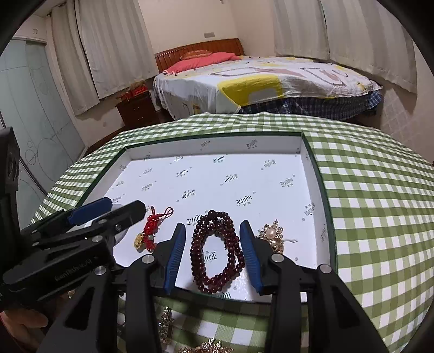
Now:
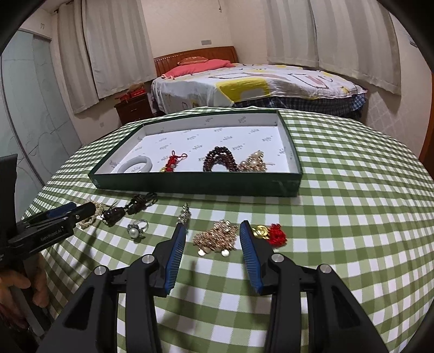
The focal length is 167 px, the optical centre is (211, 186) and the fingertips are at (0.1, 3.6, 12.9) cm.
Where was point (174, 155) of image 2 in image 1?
[155, 215]
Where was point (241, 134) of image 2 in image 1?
[251, 171]
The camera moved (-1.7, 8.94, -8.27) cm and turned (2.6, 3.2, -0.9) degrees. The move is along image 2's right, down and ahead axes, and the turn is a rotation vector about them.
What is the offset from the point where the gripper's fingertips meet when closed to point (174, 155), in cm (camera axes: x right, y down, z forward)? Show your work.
In image 1: (155, 215)
Lens distortion: small
Corrected for the turn = (155, 215) rotated by (-2.6, -3.2, 0.9) degrees = (143, 223)
Disparity in y = 223 - 155 = 68 px
Pixels from centre = 223 - 186 = 37 px
Depth = (focal length · move down - pixels from centre · move ahead) / disparity = (167 · 8.94 - 37 · (-8.27)) / 68 = (1492.98 - (-305.99)) / 68 = 1798.97 / 68 = 26.5 cm
Right of the camera ≈ -6.0 cm
Down from the camera ≈ -5.0 cm
Offset = (right, down, depth) - fingertips = (-6.0, -5.0, 26.5) - (0.1, 3.6, 12.9) = (-6.1, -8.6, 13.6) cm
Between the fingers? no
